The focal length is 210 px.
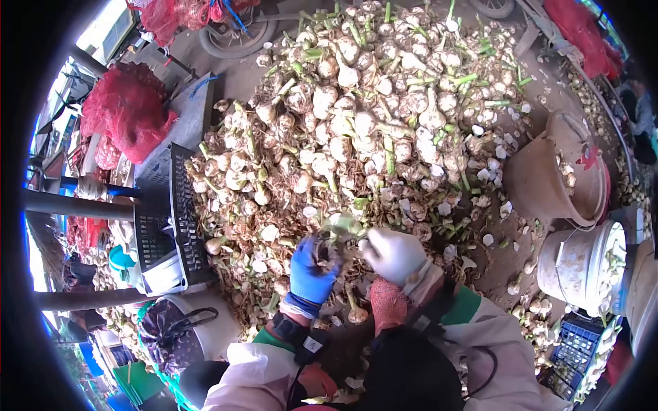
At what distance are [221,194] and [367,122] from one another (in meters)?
0.401

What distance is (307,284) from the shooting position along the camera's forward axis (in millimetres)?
303

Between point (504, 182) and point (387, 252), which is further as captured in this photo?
point (504, 182)

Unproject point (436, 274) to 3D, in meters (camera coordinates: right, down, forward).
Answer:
(0.140, 0.100, 0.306)

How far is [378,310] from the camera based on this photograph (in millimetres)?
505

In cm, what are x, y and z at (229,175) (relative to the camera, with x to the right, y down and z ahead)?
(-30.0, -9.3, 46.8)

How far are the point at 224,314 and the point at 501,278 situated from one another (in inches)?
33.60

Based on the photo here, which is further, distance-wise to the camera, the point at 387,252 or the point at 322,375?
the point at 322,375

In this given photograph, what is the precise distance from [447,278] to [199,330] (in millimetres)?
567

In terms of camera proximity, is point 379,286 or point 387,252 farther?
point 379,286

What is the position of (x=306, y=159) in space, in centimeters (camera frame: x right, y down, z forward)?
(-10.1, -12.8, 49.8)

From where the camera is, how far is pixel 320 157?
1.588ft

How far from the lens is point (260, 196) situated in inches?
20.02

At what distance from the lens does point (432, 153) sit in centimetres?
47.3

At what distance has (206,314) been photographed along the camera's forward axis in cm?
42.2

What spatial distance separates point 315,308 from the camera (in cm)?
30.4

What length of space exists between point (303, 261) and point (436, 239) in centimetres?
39.1

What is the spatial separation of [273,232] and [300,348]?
30.8 centimetres

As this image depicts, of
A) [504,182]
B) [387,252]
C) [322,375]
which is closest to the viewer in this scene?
[387,252]

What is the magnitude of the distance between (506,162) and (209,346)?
1.025m

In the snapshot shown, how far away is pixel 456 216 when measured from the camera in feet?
1.763

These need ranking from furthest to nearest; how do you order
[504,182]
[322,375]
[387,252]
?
[504,182] → [322,375] → [387,252]

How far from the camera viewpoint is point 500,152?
537 mm
